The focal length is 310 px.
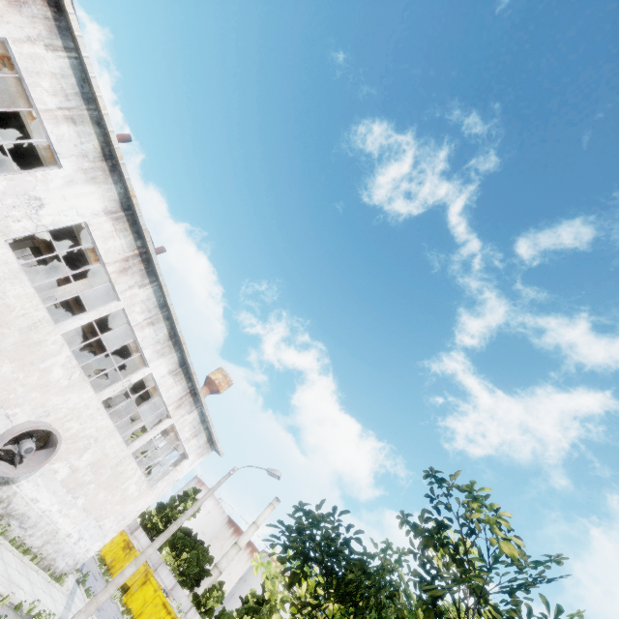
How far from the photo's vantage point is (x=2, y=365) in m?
11.9

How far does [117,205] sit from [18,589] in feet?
51.5

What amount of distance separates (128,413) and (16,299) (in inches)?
1066

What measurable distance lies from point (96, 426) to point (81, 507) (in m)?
4.64

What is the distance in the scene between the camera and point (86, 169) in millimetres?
12109

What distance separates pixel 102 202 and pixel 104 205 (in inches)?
5.7

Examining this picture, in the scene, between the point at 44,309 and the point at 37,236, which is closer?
the point at 44,309

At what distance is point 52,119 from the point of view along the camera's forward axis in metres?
11.0

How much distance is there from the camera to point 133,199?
13.3 metres

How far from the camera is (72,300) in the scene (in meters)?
26.1

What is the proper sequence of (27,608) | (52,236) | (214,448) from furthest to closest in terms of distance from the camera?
(52,236), (214,448), (27,608)

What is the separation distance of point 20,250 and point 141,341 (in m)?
33.0

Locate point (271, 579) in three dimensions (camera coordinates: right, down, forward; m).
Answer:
(-4.17, 29.48, 33.75)

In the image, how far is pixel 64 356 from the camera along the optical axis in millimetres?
13383

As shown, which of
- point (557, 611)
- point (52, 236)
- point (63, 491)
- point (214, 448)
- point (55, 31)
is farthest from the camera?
point (52, 236)

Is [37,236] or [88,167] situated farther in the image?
[37,236]

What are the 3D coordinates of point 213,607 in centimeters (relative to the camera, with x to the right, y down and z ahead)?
(-1244, 3856, 4000)

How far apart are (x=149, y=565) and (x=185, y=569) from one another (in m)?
6.37

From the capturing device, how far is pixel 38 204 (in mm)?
11320

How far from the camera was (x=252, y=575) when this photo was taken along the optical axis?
5762 centimetres

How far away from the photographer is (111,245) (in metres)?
13.5

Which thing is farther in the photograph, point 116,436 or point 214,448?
point 214,448

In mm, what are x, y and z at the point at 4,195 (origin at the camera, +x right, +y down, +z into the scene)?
(-10445, -3890, 10594)
